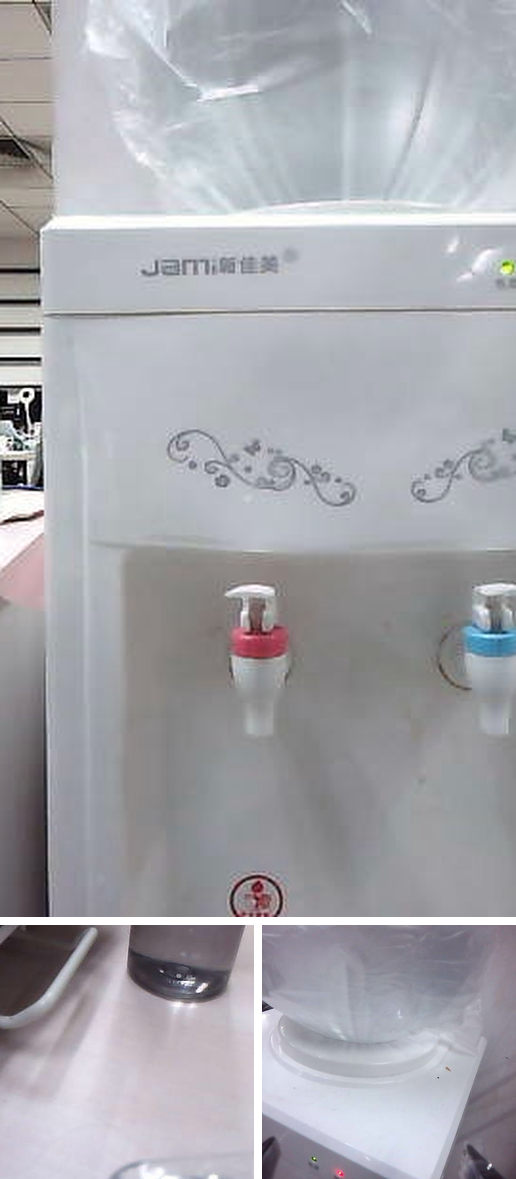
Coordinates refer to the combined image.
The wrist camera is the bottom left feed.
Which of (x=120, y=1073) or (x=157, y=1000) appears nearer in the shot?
(x=120, y=1073)

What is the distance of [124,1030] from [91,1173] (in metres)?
0.09

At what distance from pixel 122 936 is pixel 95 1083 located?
0.16m

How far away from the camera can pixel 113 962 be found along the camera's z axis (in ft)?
0.96

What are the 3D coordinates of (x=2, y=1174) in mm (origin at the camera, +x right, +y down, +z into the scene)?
(-48, 47, 163)

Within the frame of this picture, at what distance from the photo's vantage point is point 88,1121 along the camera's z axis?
18.6 cm

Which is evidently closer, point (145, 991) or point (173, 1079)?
point (173, 1079)

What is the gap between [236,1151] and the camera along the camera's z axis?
0.589 ft

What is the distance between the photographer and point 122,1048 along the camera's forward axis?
0.23m

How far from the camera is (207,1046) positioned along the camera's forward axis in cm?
23.3

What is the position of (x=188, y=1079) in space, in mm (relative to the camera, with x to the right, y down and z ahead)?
(32, 14, 212)

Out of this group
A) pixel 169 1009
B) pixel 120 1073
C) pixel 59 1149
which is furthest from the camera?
pixel 169 1009

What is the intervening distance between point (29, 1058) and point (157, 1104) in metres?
0.07

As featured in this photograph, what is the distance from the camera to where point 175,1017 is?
0.824 ft

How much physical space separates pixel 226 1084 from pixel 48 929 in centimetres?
18.6

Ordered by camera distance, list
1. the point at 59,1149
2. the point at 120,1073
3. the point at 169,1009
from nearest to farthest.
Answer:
1. the point at 59,1149
2. the point at 120,1073
3. the point at 169,1009

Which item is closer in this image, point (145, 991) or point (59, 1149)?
point (59, 1149)

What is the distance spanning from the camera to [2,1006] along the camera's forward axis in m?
0.24

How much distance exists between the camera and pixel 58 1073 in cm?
20.7

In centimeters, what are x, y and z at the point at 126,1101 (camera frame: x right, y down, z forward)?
(0.0, 2.3, 19.7)

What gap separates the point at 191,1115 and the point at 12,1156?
0.265 ft

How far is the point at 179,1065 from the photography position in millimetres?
220

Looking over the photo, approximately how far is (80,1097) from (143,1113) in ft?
0.10
